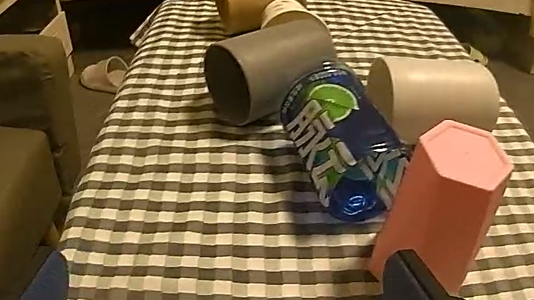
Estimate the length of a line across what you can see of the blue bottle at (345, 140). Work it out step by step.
True size ≈ 5.9 cm
Endpoints: (303, 161), (386, 121)
Size in pixels = √((386 − 303)² + (161 − 121)²) = 92 px
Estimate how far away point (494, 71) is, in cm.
140.4
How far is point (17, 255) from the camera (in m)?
0.603
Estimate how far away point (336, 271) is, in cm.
24.5
